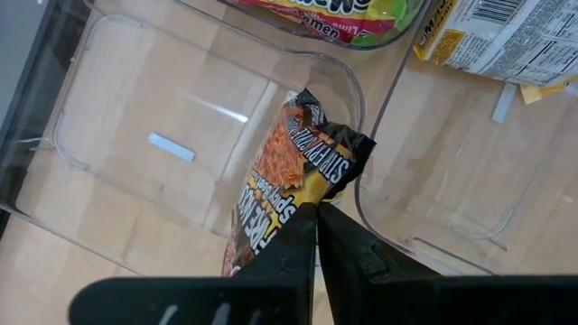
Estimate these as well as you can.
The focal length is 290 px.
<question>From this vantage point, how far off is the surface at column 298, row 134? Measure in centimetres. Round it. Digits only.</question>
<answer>14</answer>
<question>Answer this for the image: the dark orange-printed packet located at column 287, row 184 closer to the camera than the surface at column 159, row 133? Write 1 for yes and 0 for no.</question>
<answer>1</answer>
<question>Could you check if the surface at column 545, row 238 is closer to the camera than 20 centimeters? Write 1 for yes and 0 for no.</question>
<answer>0</answer>
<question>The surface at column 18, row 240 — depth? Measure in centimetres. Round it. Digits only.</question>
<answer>28</answer>
